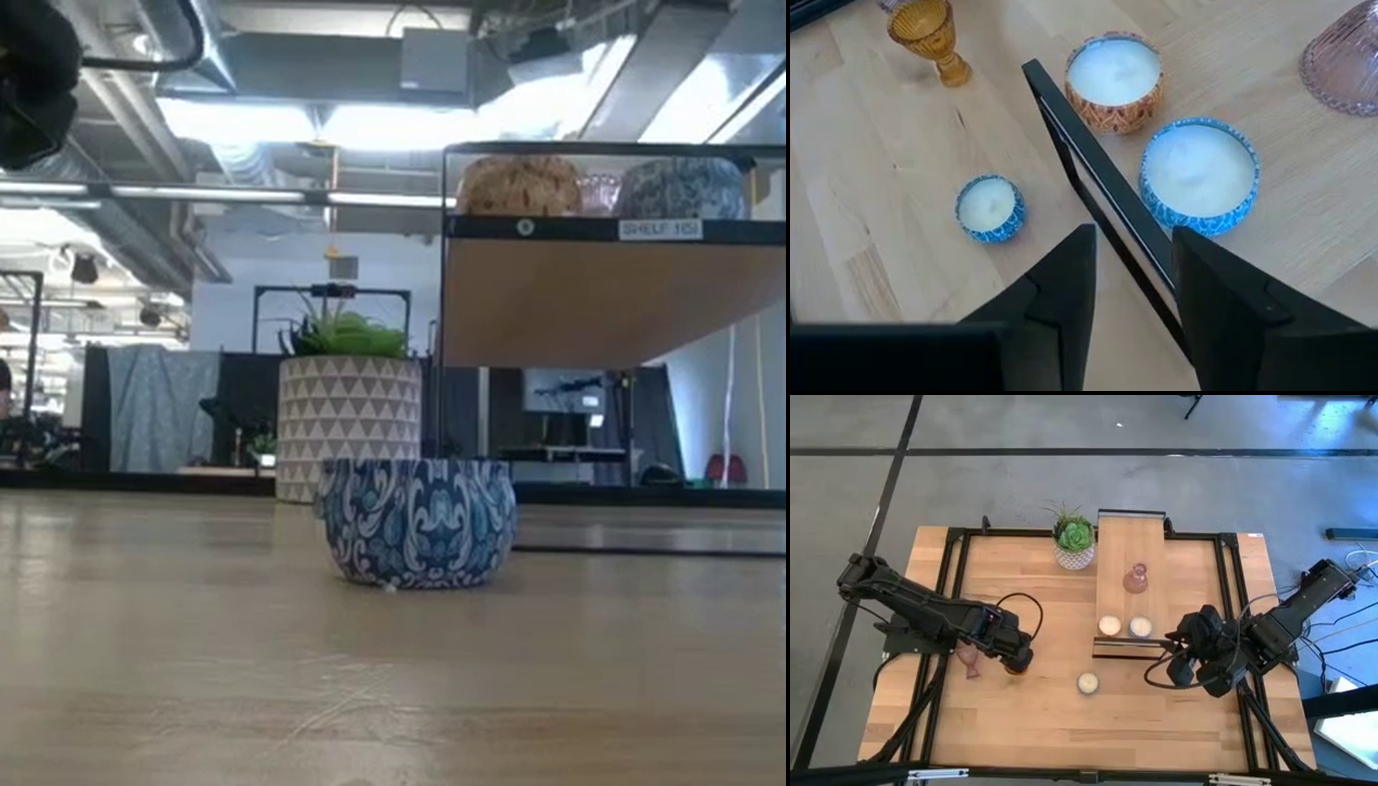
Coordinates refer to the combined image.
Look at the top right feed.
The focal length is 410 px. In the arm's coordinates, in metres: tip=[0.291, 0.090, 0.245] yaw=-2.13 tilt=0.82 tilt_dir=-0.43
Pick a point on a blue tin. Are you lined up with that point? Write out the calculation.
Blue tin: at (1199, 170)
Spot straight below the gripper: (1156, 328)
Error right in the image ~ 0.030 m
Error up in the image ~ 0.064 m
Image right, in the arm's axes = (cos(yaw), sin(yaw)) = (cos(-2.13), sin(-2.13)) = (-0.531, -0.848)
Image up, in the arm's axes = (-sin(yaw), cos(yaw)) = (0.848, -0.531)
Move = error right * image right + error up * image up = 0.030 * (-0.531, -0.848) + 0.064 * (0.848, -0.531) = (0.038, -0.059) m
Target = tip + move = (0.291, 0.090) + (0.038, -0.059) = (0.329, 0.031) m
Length of the move = sqrt(0.038**2 + (-0.059)**2) = 0.070 m
Lined up (within 0.02 m)? 0.070 >= 0.02, so no
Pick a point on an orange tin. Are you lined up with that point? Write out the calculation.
Orange tin: at (1112, 80)
Spot straight below the gripper: (1156, 328)
Error right in the image ~ -0.016 m
Error up in the image ~ 0.127 m
Image right, in the arm's axes = (cos(yaw), sin(yaw)) = (cos(-2.13), sin(-2.13)) = (-0.531, -0.848)
Image up, in the arm's axes = (-sin(yaw), cos(yaw)) = (0.848, -0.531)
Move = error right * image right + error up * image up = -0.016 * (-0.531, -0.848) + 0.127 * (0.848, -0.531) = (0.116, -0.054) m
Target = tip + move = (0.291, 0.090) + (0.116, -0.054) = (0.407, 0.036) m
Length of the move = sqrt(0.116**2 + (-0.054)**2) = 0.128 m
Lined up (within 0.02 m)? 0.128 >= 0.02, so no
